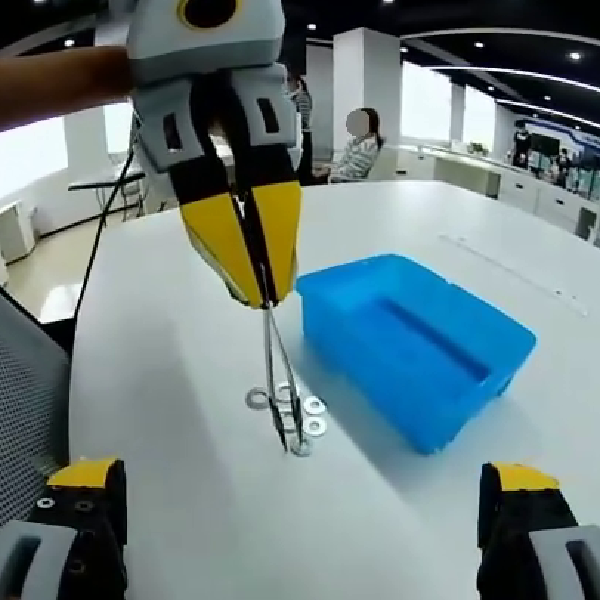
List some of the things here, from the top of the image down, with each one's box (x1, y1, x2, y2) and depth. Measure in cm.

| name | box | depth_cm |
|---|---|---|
| white chair | [365, 145, 398, 182] | 369.9 |
| blue plastic bin | [296, 254, 536, 454] | 25.9 |
| metal washer | [245, 387, 269, 411] | 21.9 |
| metal washer | [303, 396, 327, 415] | 21.4 |
| metal washer | [303, 415, 327, 439] | 19.9 |

